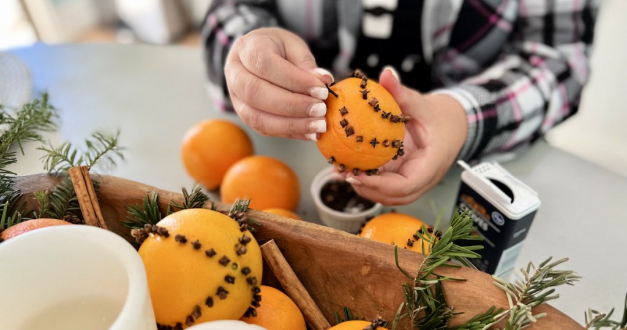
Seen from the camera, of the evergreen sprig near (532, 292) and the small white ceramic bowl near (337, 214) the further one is the small white ceramic bowl.
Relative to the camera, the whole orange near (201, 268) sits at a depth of 0.334 m.
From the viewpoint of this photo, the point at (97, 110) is 0.791 m away.
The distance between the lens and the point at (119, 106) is 0.804 m.
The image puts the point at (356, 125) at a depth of 0.445 m.
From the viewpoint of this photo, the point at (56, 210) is 0.404 m away.
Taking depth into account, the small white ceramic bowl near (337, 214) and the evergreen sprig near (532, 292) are 0.242 m apart.
